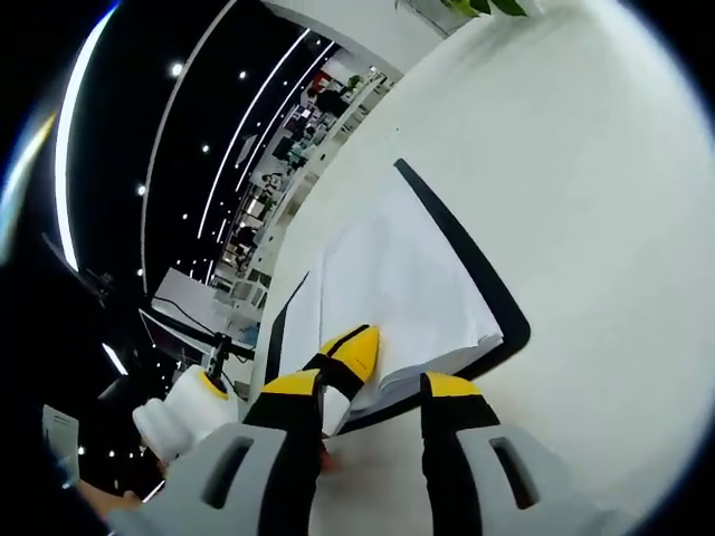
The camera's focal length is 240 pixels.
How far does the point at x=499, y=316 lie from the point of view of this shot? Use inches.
Looks like 4.7 inches.
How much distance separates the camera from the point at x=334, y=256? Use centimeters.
Its depth is about 34.5 centimeters.
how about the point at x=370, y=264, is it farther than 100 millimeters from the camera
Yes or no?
yes
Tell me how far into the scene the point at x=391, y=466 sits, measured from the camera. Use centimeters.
Somewhere near 12.7 centimeters.
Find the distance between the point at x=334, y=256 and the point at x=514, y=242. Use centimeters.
Approximately 25.8 centimeters.
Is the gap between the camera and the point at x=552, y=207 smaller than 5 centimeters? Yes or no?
no
